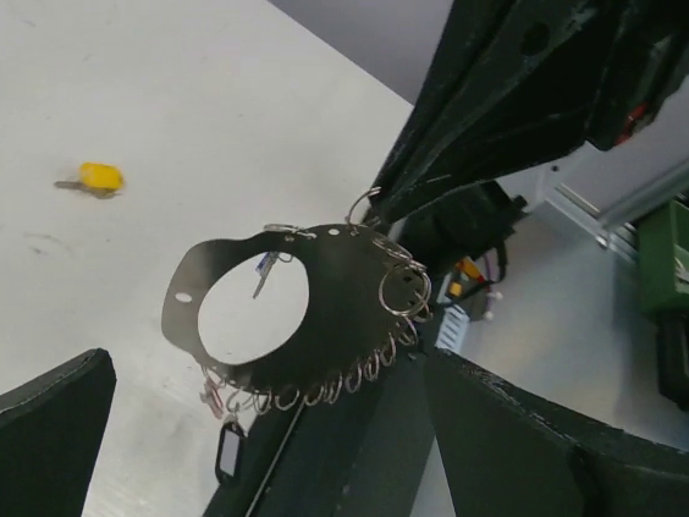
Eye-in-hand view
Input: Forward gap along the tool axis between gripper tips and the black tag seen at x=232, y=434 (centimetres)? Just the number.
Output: 11.2
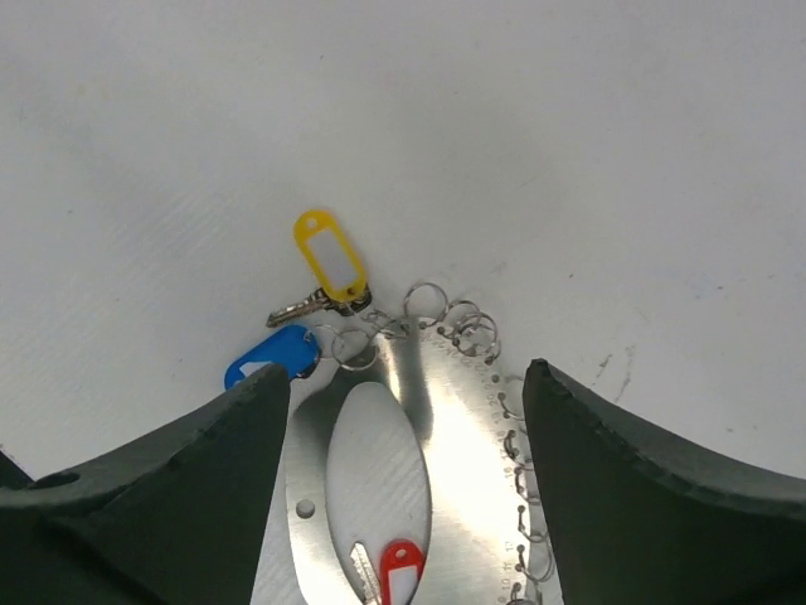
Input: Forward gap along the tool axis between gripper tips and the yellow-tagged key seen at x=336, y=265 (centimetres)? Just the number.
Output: 10.9
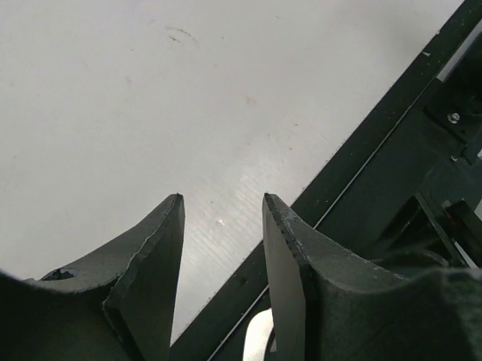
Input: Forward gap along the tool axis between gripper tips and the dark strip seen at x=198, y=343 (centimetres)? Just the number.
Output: 0.8
